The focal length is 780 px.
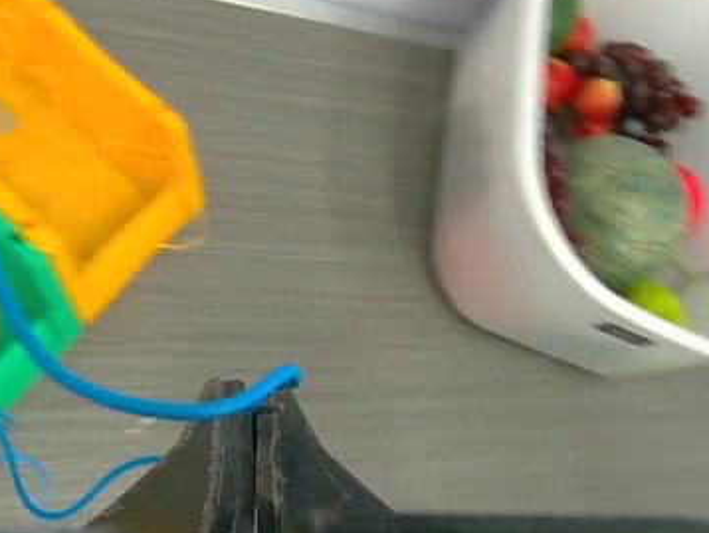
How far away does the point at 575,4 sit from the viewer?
2.199 ft

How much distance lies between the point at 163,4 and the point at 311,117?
0.463ft

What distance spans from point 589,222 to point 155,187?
314mm

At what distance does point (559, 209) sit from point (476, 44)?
15.7 centimetres

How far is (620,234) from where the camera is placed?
1.919 ft

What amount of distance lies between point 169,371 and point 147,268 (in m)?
0.071

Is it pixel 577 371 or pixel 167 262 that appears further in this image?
pixel 577 371

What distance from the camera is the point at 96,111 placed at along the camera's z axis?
0.475 metres

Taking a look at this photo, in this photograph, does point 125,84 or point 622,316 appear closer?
point 125,84

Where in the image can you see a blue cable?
(10, 304)

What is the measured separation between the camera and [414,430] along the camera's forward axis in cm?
56.6

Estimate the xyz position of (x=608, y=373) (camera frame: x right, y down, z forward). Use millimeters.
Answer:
(205, 87, 650)

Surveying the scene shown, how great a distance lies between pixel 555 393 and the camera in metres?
0.644

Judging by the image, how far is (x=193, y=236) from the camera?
529 mm

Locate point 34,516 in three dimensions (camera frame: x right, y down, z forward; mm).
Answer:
(-182, 142, 419)

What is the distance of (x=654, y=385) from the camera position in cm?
70.3

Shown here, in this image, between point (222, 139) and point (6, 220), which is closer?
point (6, 220)

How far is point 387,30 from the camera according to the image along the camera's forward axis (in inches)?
27.64
